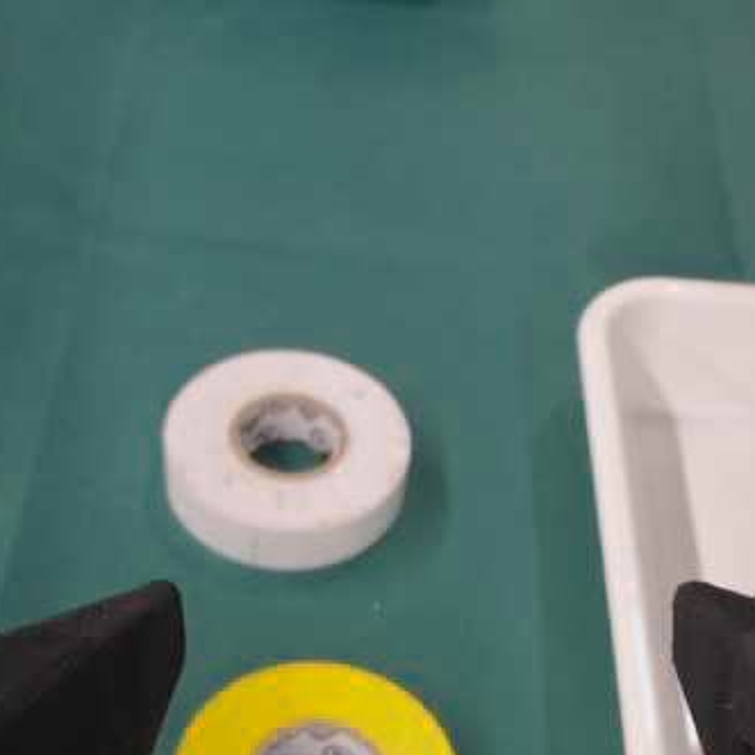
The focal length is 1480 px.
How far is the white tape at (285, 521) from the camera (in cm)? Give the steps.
True size ~ 7.2 cm
Opposite edges: (164, 460), (410, 460)
Size in the image = 410 - 164 = 246 px
Distance from the camera = focal length * true size / size in the image = 1480 * 7.2 / 246 = 43.3 cm
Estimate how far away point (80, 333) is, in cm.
47.9
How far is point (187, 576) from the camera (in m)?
0.424
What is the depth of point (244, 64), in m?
0.588
